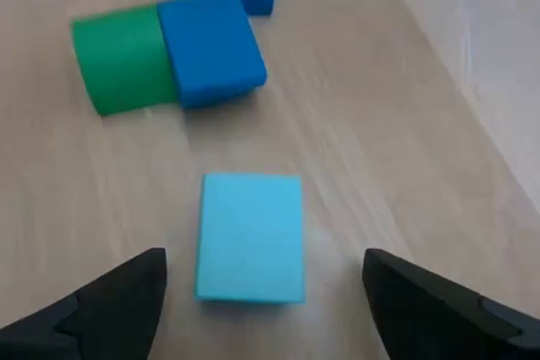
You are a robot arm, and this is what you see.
Q: What is the distance that the fingertips are from the light blue rectangular wooden block at (251, 237)? Answer in a sentence.
A: The light blue rectangular wooden block at (251, 237) sits 0.5 inches from the gripper's fingertips.
